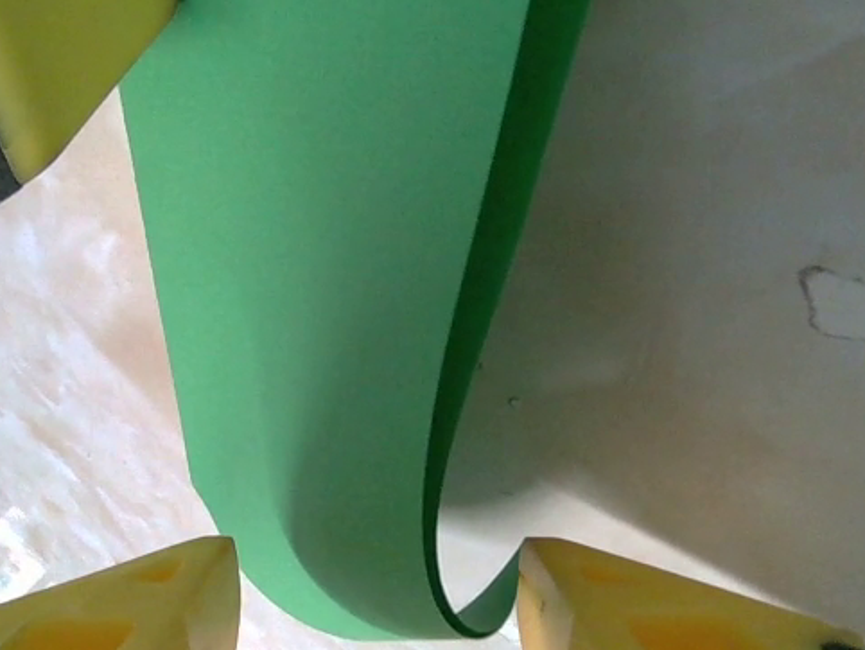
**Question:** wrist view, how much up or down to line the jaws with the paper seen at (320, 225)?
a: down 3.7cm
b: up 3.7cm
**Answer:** b

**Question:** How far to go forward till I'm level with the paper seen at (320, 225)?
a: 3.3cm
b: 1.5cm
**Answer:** a

